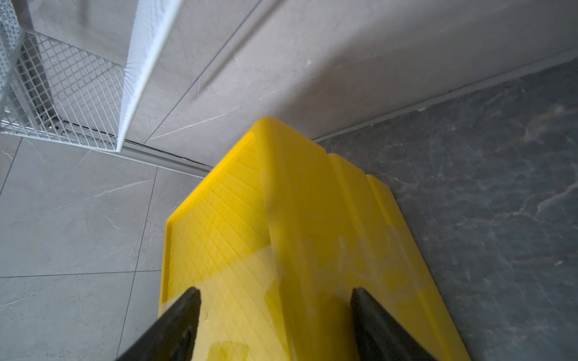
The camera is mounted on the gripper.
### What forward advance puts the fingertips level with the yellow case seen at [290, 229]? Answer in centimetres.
~1.4 cm

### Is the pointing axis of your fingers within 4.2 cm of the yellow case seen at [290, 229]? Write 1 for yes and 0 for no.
1

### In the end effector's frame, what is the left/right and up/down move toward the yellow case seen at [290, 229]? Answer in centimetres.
right by 0.5 cm, up by 2.5 cm

